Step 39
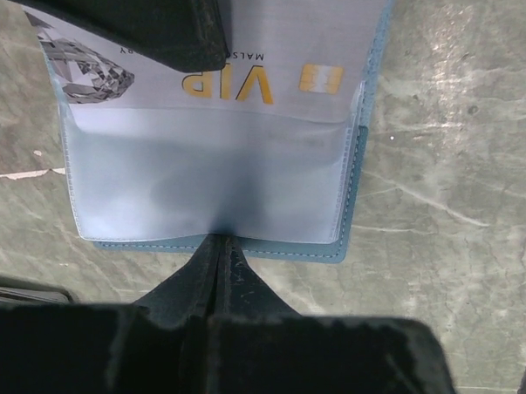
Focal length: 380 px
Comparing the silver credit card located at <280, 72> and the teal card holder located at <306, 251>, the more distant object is the teal card holder.
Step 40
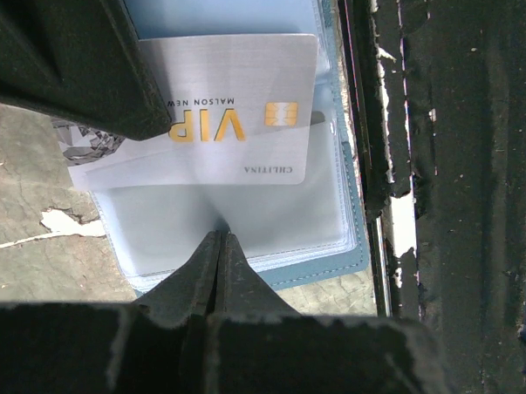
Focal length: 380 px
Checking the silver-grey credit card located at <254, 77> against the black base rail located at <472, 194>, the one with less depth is the silver-grey credit card.
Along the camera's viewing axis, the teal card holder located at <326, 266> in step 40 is 17.0cm out.
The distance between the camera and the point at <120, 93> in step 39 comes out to 11.3cm.
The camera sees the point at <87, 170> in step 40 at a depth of 13.4cm.
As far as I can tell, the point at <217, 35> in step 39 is 9.0cm from the camera.
